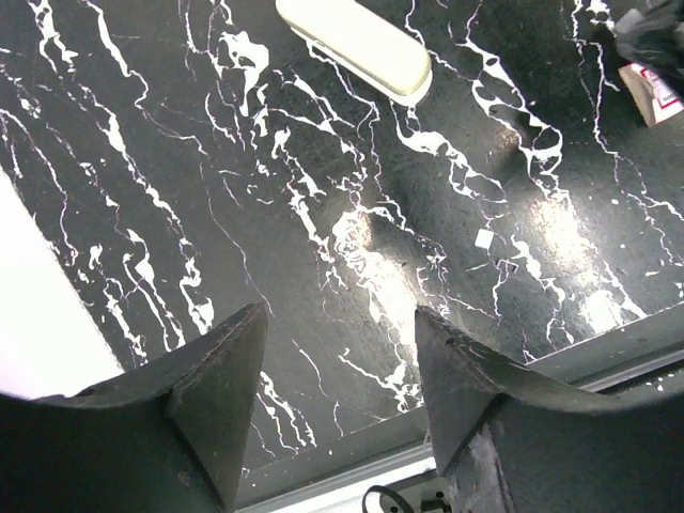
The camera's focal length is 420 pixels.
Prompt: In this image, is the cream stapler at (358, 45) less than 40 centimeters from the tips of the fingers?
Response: Yes.

